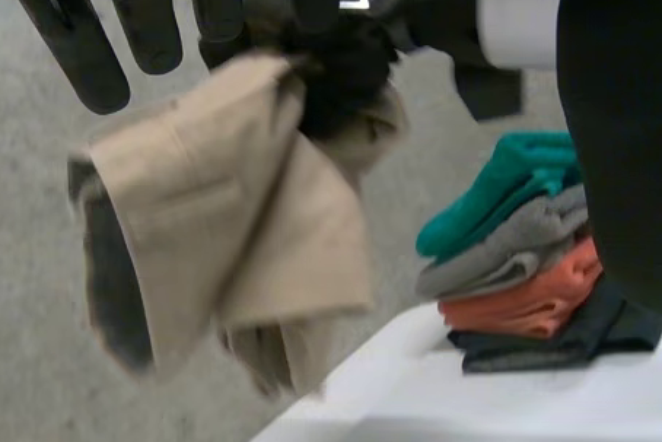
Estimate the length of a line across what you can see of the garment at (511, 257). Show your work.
Real size ≈ 5.7 cm
Endpoints: (495, 231), (525, 279)
Size in pixels = sqrt((525 - 495)^2 + (279 - 231)^2) = 57 px
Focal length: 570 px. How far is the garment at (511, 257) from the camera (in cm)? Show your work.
Depth = focal length * real size / size in pixels = 570 * 5.7 / 57 = 57.0 cm
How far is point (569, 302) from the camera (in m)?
0.559
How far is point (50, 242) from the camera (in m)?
0.660
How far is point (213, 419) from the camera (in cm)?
74.3
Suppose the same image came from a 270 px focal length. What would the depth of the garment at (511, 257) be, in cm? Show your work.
Depth = focal length * real size / size in pixels = 270 * 5.7 / 57 = 27.0 cm
